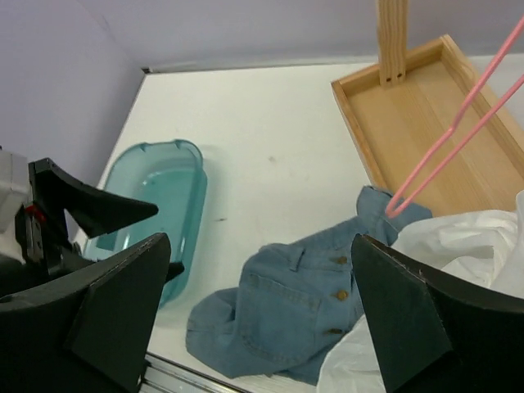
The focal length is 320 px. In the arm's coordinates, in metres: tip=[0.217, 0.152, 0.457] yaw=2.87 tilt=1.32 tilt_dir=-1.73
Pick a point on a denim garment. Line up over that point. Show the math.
Denim garment: at (293, 304)
Spot straight below the gripper: (361, 312)
Error right in the image ≈ -0.095 m
Error up in the image ≈ 0.010 m
Image right, in the arm's axes = (cos(yaw), sin(yaw)) = (cos(2.87), sin(2.87)) = (-0.963, 0.268)
Image up, in the arm's axes = (-sin(yaw), cos(yaw)) = (-0.268, -0.963)
Move = error right × image right + error up × image up = -0.095 × (-0.963, 0.268) + 0.010 × (-0.268, -0.963) = (0.089, -0.035) m
Goal = tip + move = (0.217, 0.152) + (0.089, -0.035) = (0.306, 0.117) m
Length of the move = √(0.089² + (-0.035)²) = 0.096 m
Lined up before the move (within 0.02 m)? 0.096 ≥ 0.02, so no
